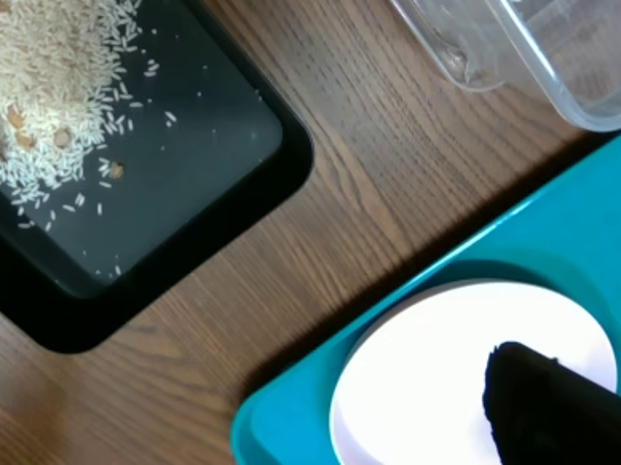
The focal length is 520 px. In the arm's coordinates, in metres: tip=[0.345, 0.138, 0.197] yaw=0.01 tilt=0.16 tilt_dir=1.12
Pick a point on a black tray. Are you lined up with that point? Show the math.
Black tray: pixel (216, 168)
Going straight down, the gripper lands at: (215, 127)
Error right in the image ~ 0.001 m
Error up in the image ~ -0.024 m
Image right, in the arm's axes = (cos(yaw), sin(yaw)) = (cos(0.01), sin(0.01)) = (1.000, 0.010)
Image up, in the arm's axes = (-sin(yaw), cos(yaw)) = (-0.010, 1.000)
Move = error right * image right + error up * image up = 0.001 * (1.000, 0.010) + (-0.024) * (-0.010, 1.000) = (0.001, -0.024) m
Goal = tip + move = (0.345, 0.138) + (0.001, -0.024) = (0.346, 0.114) m
Length of the move = sqrt(0.001**2 + (-0.024)**2) = 0.024 m
Lined up (within 0.02 m)? 0.024 >= 0.02, so no
